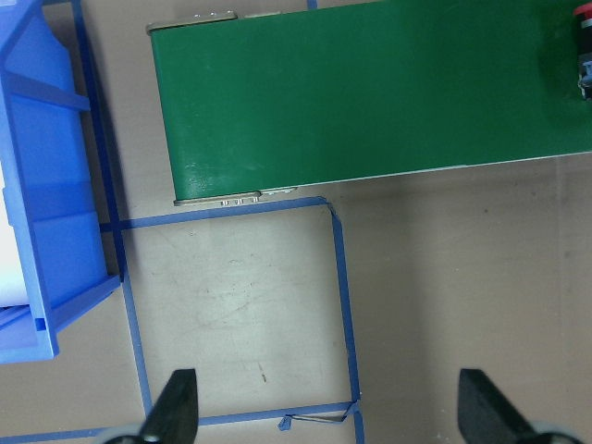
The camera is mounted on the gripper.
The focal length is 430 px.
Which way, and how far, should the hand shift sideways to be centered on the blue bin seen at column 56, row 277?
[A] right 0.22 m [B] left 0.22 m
[B]
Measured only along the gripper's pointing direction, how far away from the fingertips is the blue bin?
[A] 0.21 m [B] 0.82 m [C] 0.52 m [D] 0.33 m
[A]
